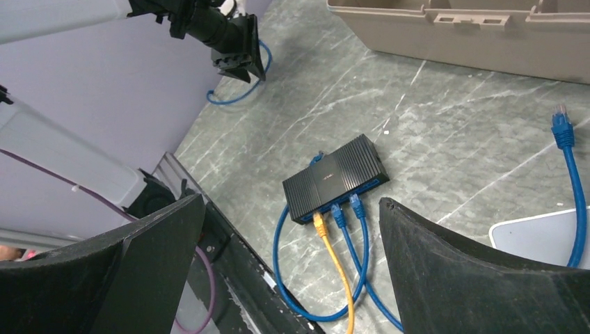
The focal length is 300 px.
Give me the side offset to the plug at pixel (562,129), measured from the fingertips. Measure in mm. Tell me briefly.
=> That's 243 mm to the right.
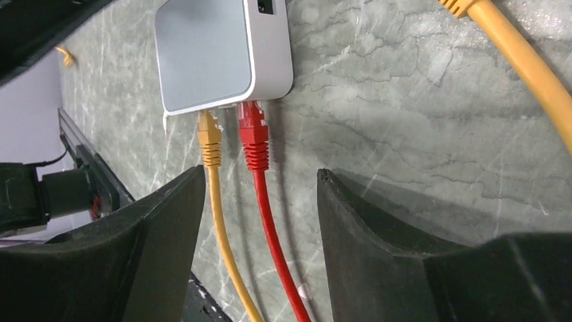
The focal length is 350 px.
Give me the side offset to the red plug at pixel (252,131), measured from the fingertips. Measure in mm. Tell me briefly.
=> That's 4 mm to the left.
